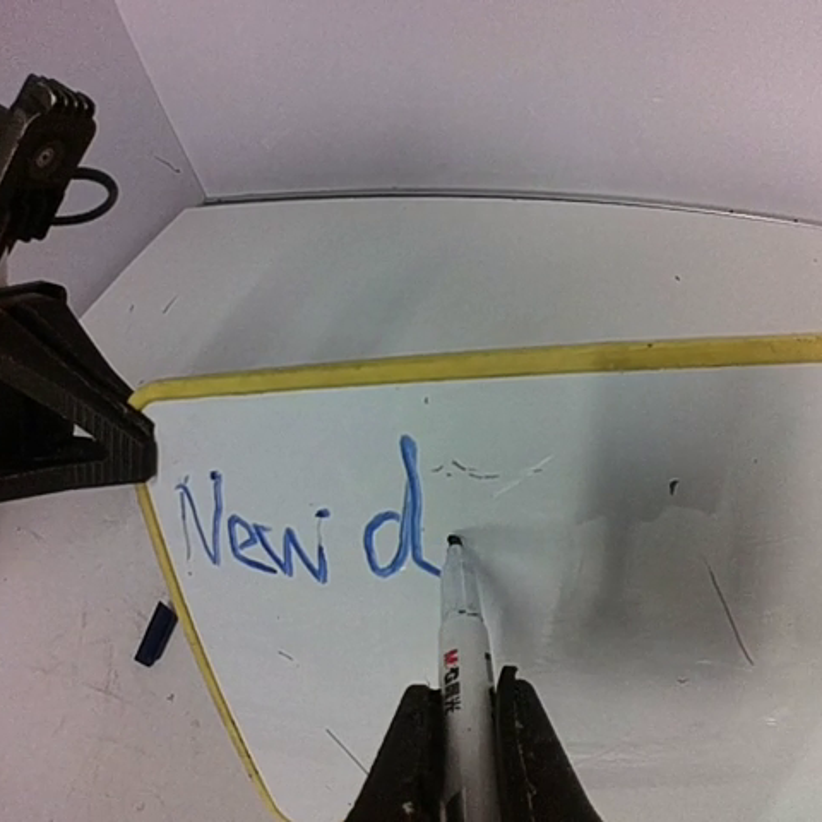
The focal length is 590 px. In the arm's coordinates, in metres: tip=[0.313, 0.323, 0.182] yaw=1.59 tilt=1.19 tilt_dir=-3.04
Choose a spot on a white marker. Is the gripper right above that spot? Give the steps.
White marker: at (464, 637)
Spot straight below the gripper: (554, 793)
Offset right in the image ≈ -0.004 m
Offset up in the image ≈ 0.016 m
Image right, in the arm's axes = (cos(yaw), sin(yaw)) = (cos(1.59), sin(1.59)) = (-0.019, 1.000)
Image up, in the arm's axes = (-sin(yaw), cos(yaw)) = (-1.000, -0.019)
Move = offset right · image right + offset up · image up = -0.004 · (-0.019, 1.000) + 0.016 · (-1.000, -0.019) = (-0.016, -0.004) m
Target = tip + move = (0.313, 0.323) + (-0.016, -0.004) = (0.297, 0.319) m
Length of the move = √((-0.016)² + (-0.004)²) = 0.016 m
Lined up (within 0.02 m)? 0.016 < 0.02, so yes
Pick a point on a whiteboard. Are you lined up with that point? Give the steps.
Whiteboard: at (754, 572)
Spot straight below the gripper: (554, 793)
Offset right in the image ≈ 0.064 m
Offset up in the image ≈ 0.034 m
Image right, in the arm's axes = (cos(yaw), sin(yaw)) = (cos(1.59), sin(1.59)) = (-0.019, 1.000)
Image up, in the arm's axes = (-sin(yaw), cos(yaw)) = (-1.000, -0.019)
Move = offset right · image right + offset up · image up = 0.064 · (-0.019, 1.000) + 0.034 · (-1.000, -0.019) = (-0.035, 0.063) m
Target = tip + move = (0.313, 0.323) + (-0.035, 0.063) = (0.278, 0.386) m
Length of the move = √((-0.035)² + 0.063²) = 0.072 m
Lined up (within 0.02 m)? 0.072 ≥ 0.02, so no
